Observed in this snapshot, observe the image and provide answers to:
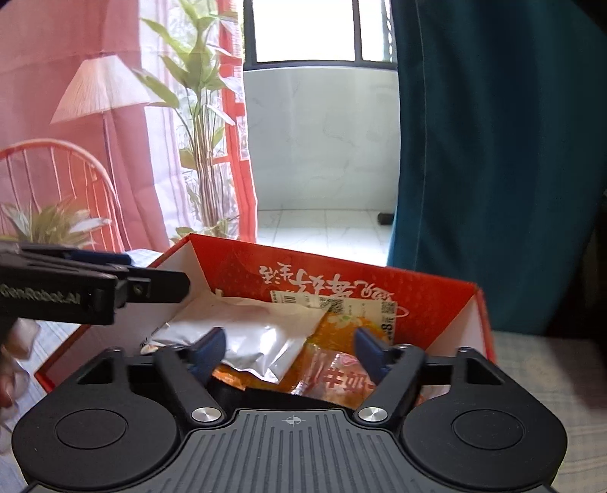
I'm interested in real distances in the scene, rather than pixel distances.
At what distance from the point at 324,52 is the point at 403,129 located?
1.749 meters

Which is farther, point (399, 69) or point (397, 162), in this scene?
point (397, 162)

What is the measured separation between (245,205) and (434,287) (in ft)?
2.587

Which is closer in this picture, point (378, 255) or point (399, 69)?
point (399, 69)

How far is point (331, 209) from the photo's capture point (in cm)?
196.5

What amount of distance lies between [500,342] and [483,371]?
346 millimetres

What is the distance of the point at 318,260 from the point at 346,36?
1.926 metres

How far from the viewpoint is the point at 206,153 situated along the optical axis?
720 mm

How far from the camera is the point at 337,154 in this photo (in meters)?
1.774

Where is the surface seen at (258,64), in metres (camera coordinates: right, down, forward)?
(-0.212, -1.355, 1.551)

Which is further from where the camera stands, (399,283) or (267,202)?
(267,202)

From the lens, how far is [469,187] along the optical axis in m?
0.270

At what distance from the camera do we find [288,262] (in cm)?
27.3

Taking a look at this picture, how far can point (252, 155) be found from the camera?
183.9 cm

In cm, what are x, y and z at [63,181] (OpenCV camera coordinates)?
(-41.6, -15.4, 38.1)

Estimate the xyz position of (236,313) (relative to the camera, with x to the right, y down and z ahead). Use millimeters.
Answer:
(-54, 49, 282)

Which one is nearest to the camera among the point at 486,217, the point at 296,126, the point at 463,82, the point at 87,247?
the point at 463,82

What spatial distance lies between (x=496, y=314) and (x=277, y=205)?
1.805 metres

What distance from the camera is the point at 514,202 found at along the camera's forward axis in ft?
0.798

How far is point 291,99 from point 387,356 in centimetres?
187.1

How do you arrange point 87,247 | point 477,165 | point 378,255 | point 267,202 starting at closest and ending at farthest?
1. point 477,165
2. point 87,247
3. point 378,255
4. point 267,202

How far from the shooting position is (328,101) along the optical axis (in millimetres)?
1586

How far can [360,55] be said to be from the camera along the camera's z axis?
1445 mm
